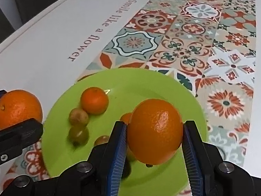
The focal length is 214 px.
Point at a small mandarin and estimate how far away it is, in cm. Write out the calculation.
Location: (94, 100)
Opposite edges: (94, 87), (94, 115)
Apparent size = 115 - 87 = 28 px
Real size ~ 4.0 cm
Distance from the camera = focal length * real size / apparent size = 214 * 4.0 / 28 = 30.6 cm
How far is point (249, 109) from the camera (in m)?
0.303
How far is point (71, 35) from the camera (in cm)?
46.6
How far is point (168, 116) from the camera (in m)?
0.114
